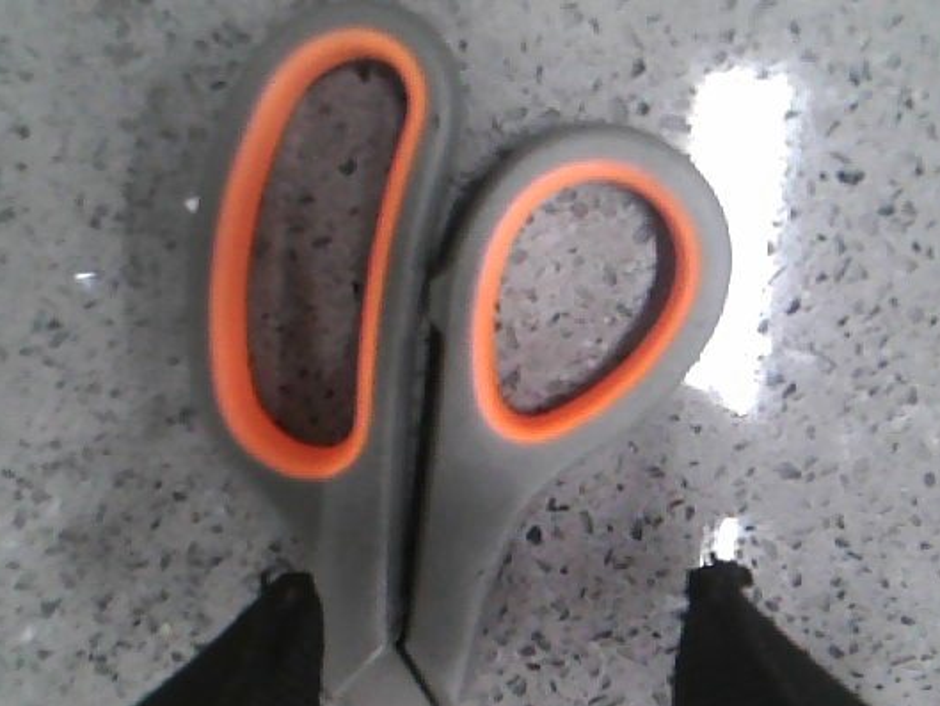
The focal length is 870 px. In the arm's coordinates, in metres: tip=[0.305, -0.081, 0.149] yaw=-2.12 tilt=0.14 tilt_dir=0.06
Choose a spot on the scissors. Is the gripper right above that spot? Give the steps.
Scissors: pixel (406, 550)
Spot straight below the gripper: (511, 562)
Gap right in the image ~ -0.017 m
Gap up in the image ~ 0.001 m
Image right, in the arm's axes = (cos(yaw), sin(yaw)) = (cos(-2.12), sin(-2.12)) = (-0.522, -0.853)
Image up, in the arm's axes = (-sin(yaw), cos(yaw)) = (0.853, -0.522)
Move = gap right * image right + gap up * image up = -0.017 * (-0.522, -0.853) + 0.001 * (0.853, -0.522) = (0.010, 0.014) m
Goal = tip + move = (0.305, -0.081) + (0.010, 0.014) = (0.315, -0.067) m
Length of the move = sqrt(0.010**2 + 0.014**2) = 0.017 m
Lined up (within 0.02 m)? 0.017 < 0.02, so yes
